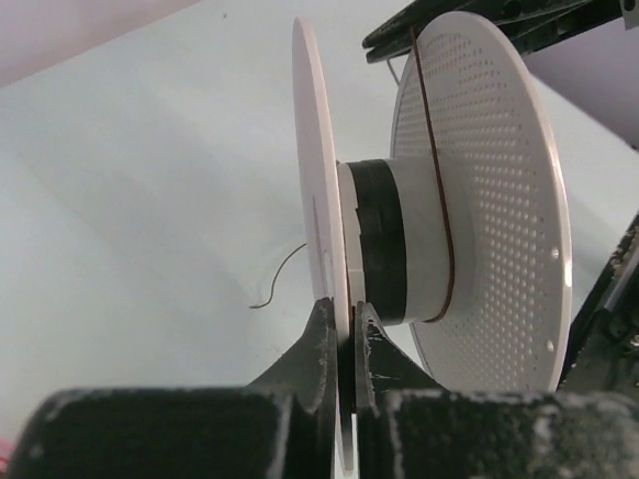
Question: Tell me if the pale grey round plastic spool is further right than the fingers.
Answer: Yes

